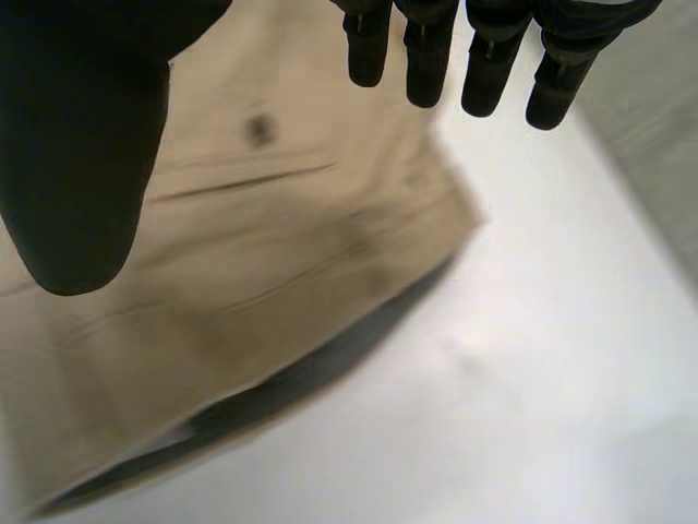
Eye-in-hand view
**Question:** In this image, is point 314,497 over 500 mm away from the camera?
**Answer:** No.

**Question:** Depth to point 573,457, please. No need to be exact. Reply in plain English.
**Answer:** I'd estimate 305 mm.

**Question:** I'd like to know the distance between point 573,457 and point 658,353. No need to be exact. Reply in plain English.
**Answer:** Approximately 208 mm.

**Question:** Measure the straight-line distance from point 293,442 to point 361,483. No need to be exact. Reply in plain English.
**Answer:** It's about 42 mm.

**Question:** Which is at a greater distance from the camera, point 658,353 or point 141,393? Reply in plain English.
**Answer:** Probably point 658,353.

